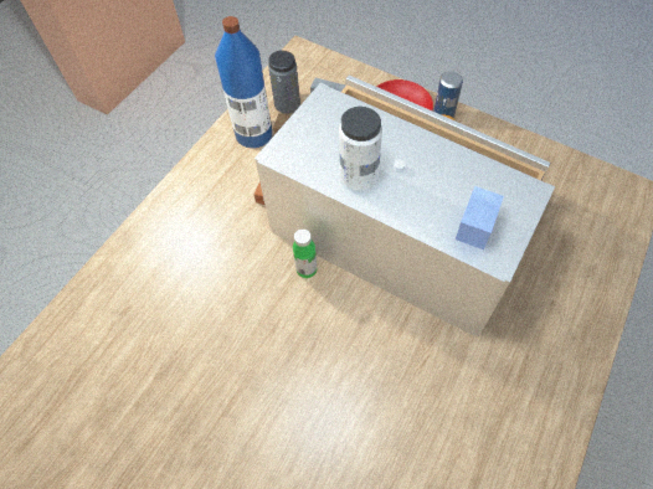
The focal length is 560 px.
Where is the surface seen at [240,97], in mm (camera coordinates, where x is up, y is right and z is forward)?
(305, -177, 1184)

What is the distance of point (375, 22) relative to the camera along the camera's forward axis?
8.795 ft

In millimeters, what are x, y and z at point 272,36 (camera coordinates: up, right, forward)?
(967, -246, 2638)

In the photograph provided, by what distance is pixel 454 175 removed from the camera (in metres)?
0.971

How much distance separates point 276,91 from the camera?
1.314m

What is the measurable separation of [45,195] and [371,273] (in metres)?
1.599

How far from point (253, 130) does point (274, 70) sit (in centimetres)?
14.2

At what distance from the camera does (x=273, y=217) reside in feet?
3.740

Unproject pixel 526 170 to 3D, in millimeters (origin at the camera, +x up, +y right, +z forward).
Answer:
(141, 382, 1027)

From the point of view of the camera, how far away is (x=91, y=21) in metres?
2.128

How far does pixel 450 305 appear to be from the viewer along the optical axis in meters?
1.024

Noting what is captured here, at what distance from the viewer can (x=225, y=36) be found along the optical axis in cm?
109.6

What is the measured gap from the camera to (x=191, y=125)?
93.11 inches

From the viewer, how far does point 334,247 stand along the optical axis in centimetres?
109.6

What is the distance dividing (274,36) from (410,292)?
1935 mm

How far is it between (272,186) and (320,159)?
4.26 inches
